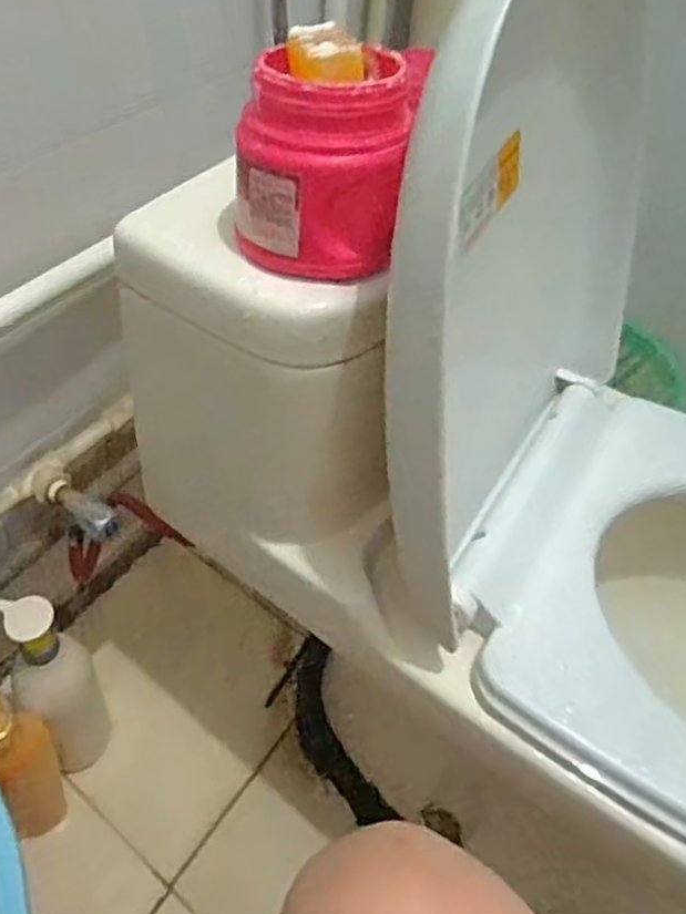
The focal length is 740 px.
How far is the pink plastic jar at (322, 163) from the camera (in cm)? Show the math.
Edges: (365, 45), (365, 279)
True size ≈ 13.1 cm
Size in the image = 279 − 45 = 234 px
Depth = focal length × true size / size in the image = 740 × 13.1 / 234 = 41.4 cm
